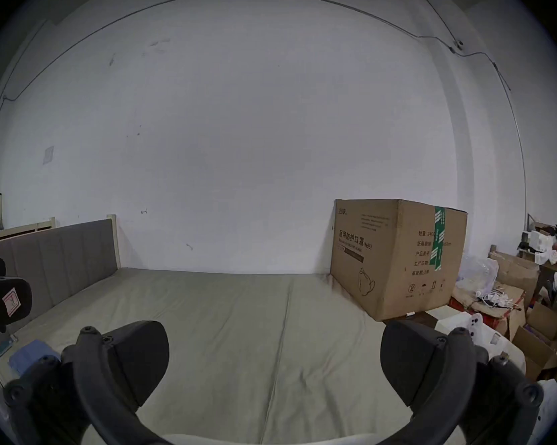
is pixel (141, 308) closer than 0.3 metres to the camera
Yes or no?
no
is the bed near (248, 324) closer than 0.3 metres to the camera
Yes or no?
no
is pixel (188, 355) closer than 0.82 metres to the camera
Yes or no?
yes
is the cardboard box near (394, 254) closer than 0.9 metres to the camera
Yes or no?
yes
is pixel (333, 277) closer than 0.6 metres to the camera
Yes or no?
no
is pixel (236, 326) closer than 1 metre to the camera
Yes or no?
yes
